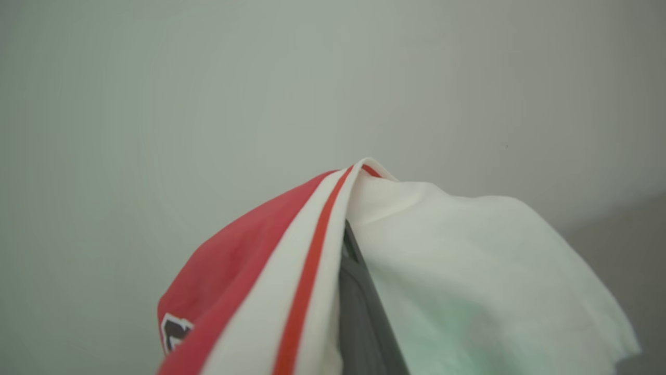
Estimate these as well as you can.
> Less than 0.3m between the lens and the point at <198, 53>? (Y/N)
N.
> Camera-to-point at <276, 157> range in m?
Roughly 0.562m.
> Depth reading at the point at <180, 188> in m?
Roughly 0.553m.
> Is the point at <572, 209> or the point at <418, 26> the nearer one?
The point at <418, 26>.
